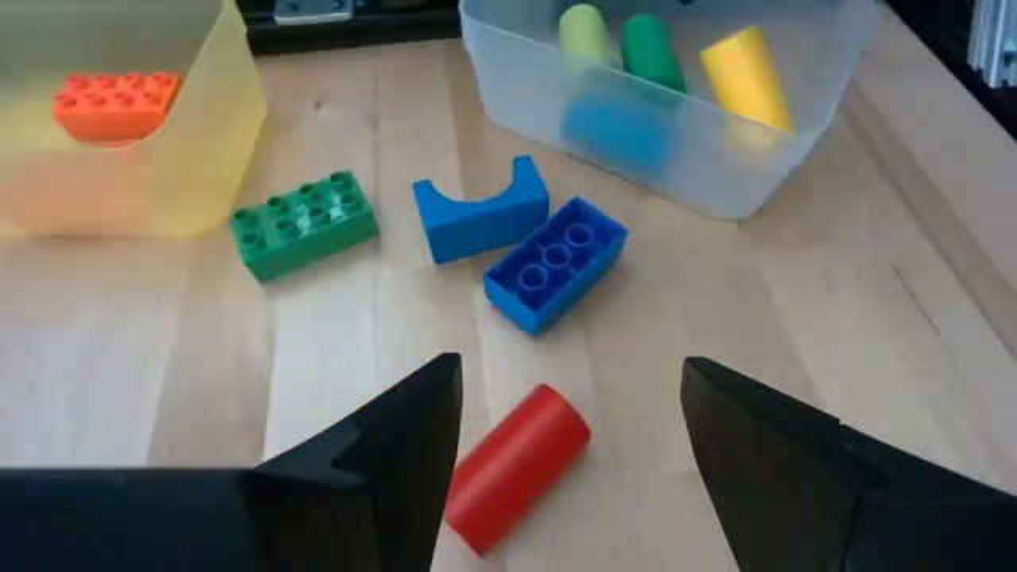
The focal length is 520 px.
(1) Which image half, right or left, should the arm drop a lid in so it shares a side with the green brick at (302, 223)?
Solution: left
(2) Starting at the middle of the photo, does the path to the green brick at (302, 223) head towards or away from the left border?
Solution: towards
